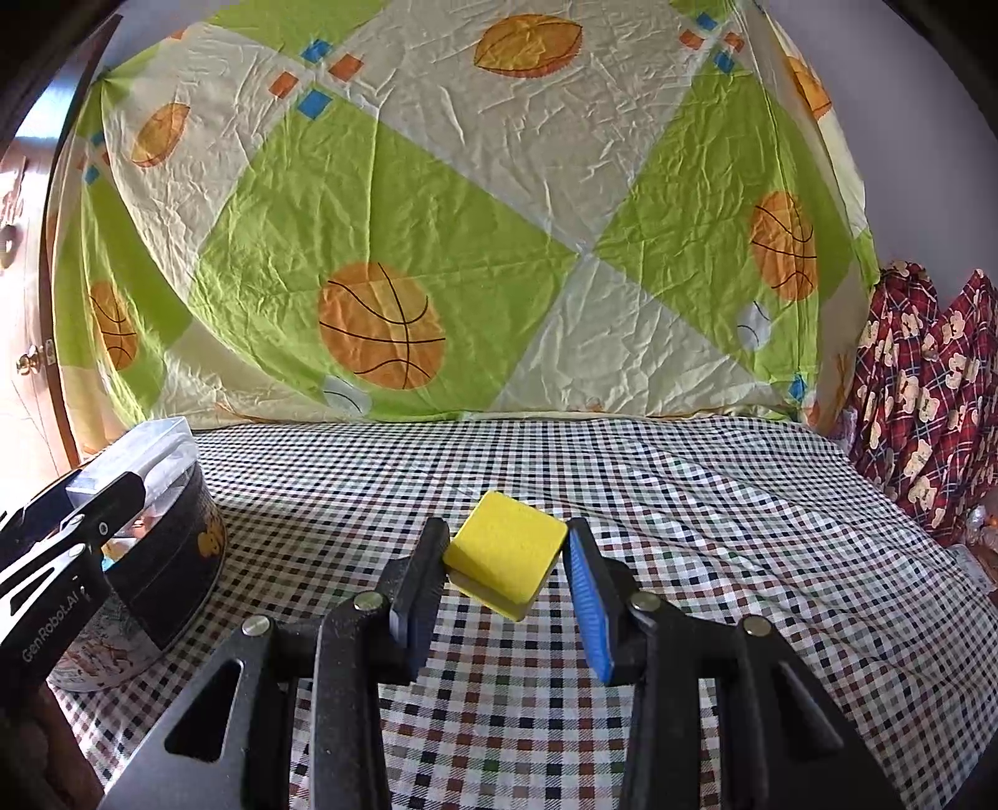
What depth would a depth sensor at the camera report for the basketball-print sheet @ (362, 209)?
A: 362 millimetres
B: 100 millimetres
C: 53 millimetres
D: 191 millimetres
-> A: 362 millimetres
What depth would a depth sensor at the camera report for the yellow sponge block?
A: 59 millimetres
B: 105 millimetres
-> B: 105 millimetres
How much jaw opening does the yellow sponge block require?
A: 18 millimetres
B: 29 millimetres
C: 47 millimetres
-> B: 29 millimetres
